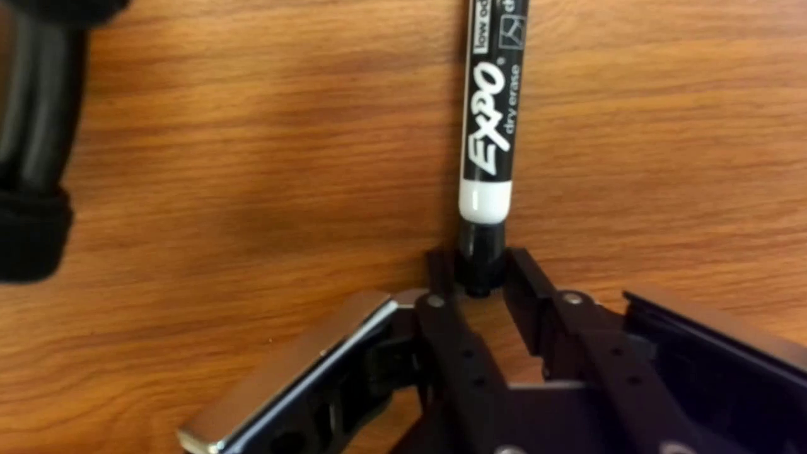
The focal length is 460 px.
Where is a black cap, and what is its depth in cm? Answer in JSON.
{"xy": [480, 254], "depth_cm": 16.5}
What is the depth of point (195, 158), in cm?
16.7
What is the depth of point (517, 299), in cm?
15.9
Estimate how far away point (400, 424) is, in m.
0.209
